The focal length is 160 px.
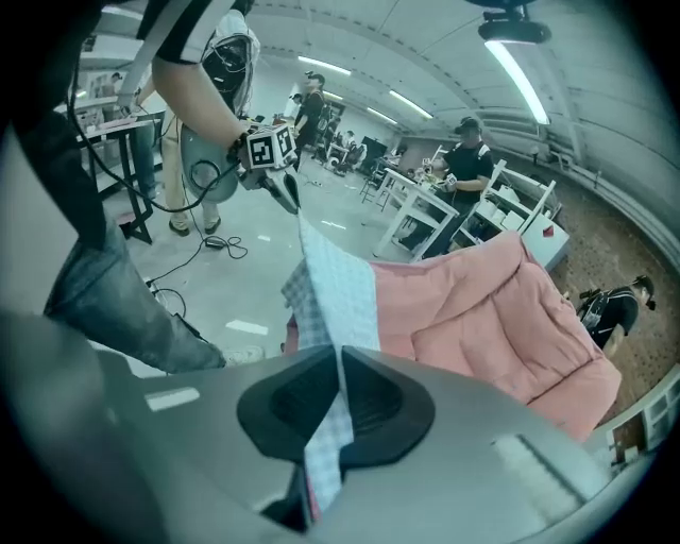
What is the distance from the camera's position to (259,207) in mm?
1483

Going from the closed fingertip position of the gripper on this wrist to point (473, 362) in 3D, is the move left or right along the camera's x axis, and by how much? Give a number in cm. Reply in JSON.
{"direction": "right", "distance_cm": 35.7}

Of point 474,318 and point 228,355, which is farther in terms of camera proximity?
point 228,355

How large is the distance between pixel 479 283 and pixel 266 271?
3.528ft

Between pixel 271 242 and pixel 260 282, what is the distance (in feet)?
1.318

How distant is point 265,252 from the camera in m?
1.088

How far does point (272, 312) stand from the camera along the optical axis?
31.71 inches

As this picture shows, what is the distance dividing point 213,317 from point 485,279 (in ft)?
3.610

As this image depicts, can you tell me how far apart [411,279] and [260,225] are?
1.352 m

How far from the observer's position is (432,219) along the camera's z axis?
4.873 feet

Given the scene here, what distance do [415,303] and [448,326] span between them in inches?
6.67

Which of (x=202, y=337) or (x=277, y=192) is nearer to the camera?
(x=277, y=192)

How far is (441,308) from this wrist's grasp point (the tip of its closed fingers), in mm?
384

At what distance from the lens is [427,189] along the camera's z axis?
3.957 feet

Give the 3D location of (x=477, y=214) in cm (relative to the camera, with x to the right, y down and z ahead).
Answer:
(223.6, -91.3, 216.6)

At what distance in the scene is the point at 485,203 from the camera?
2027 millimetres

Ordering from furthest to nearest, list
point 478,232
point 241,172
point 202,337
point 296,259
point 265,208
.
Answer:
point 478,232, point 265,208, point 296,259, point 202,337, point 241,172

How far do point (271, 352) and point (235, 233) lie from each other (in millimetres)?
947

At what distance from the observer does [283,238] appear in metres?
1.275

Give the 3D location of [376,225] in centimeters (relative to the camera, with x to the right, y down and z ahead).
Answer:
(46.7, -62.5, 228.7)

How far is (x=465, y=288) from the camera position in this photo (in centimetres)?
36.8

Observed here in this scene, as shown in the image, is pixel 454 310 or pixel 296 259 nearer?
pixel 454 310

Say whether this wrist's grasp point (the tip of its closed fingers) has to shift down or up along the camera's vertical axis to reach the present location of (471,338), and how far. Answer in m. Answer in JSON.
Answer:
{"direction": "down", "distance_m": 0.144}

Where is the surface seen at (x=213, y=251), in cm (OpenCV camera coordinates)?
(-89.0, -11.4, 89.7)

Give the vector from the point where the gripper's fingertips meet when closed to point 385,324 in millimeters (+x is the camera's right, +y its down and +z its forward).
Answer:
(92, 67, 217)

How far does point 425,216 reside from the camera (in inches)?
55.94

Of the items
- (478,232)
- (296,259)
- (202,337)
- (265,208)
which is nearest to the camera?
(202,337)
